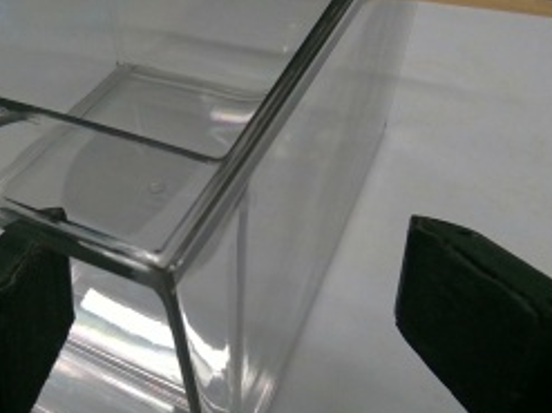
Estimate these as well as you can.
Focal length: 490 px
Input: Is it the surface at x=188, y=123 or the surface at x=305, y=387 that's farther from the camera?
Output: the surface at x=188, y=123
Input: Is it the surface at x=550, y=188 or the surface at x=240, y=173 that's farther from the camera?
Output: the surface at x=550, y=188
Input: Is it the surface at x=497, y=179 or the surface at x=327, y=304 that's farther from the camera?
Output: the surface at x=497, y=179
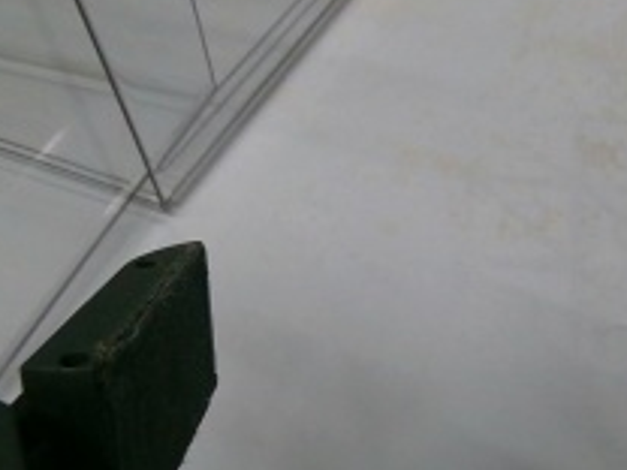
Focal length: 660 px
Input: Is it the surface at x=7, y=46 or the surface at x=31, y=317 that's farther from the camera?
Output: the surface at x=7, y=46
Input: Is it the surface at x=541, y=350 or the surface at x=31, y=314 that's farther from the camera?
Output: the surface at x=31, y=314
Input: Is it the surface at x=302, y=97 or the surface at x=483, y=263 that's farther from the camera?
Output: the surface at x=302, y=97
